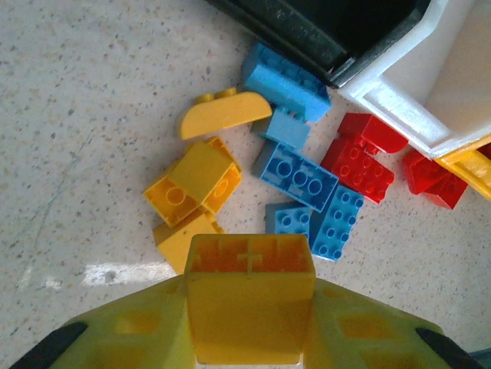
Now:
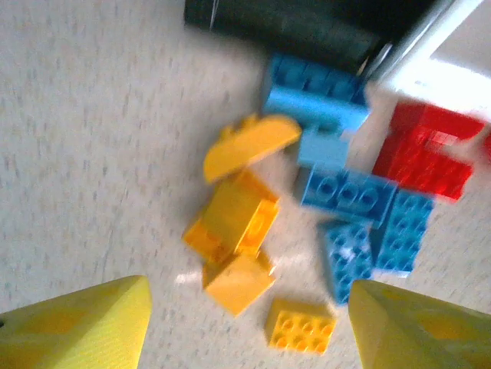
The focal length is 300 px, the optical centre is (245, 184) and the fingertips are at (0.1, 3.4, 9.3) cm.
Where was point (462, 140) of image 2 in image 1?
[390, 152]
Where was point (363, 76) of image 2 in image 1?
[327, 80]
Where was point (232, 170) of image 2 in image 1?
[206, 134]
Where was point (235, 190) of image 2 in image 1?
[209, 149]
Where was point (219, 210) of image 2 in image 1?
[190, 166]
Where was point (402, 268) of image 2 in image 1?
[332, 254]
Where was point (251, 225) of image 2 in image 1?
[218, 185]
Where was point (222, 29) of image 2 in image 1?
[219, 3]
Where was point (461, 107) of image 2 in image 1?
[394, 124]
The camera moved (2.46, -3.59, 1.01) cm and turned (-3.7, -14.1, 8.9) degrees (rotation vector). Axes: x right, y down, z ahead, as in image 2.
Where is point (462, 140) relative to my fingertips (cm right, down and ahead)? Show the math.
Match in image 1: (390, 152)
Lens distortion: small
Corrected for the turn = (390, 152) rotated by (3.7, 14.1, -8.9) degrees = (488, 92)
Disparity in y = 92 - 140 = -48 px
Pixels from centre = 92 - 184 = -92 px
Depth = (focal length * move down - pixels from centre * move ahead) / disparity = (300 * (-3.59) - (-92) * 1.01) / (-48) = (-1077 - (-92.92)) / (-48) = -984.08 / (-48) = 20.5 cm
Right of the camera: about 15.1 cm
Down from the camera: about -3.0 cm
Offset = (right, down, depth) - fingertips = (15.1, -3.0, 20.5) - (0.1, 3.4, 9.3) = (15.0, -6.4, 11.2) cm
If I closed now, would that point be between the fingertips? no
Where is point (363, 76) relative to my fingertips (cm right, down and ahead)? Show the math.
Match in image 1: (327, 80)
Lens distortion: small
Corrected for the turn = (327, 80) rotated by (3.7, 14.1, -8.9) degrees = (395, 27)
Disparity in y = 27 - 76 = -49 px
Pixels from centre = 27 - 184 = -157 px
Depth = (focal length * move down - pixels from centre * move ahead) / disparity = (300 * (-3.59) - (-157) * 1.01) / (-49) = (-1077 - (-158.57)) / (-49) = -918.43 / (-49) = 18.7 cm
Right of the camera = (x - centre x) * depth / focal length = (363 - 245) * 18.7 / 300 = 7.4 cm
Down from the camera = (y - centre y) * depth / focal length = (76 - 184) * 18.7 / 300 = -6.7 cm
Offset = (right, down, depth) - fingertips = (7.4, -6.7, 18.7) - (0.1, 3.4, 9.3) = (7.3, -10.1, 9.4) cm
If I closed now, would that point be between the fingertips? no
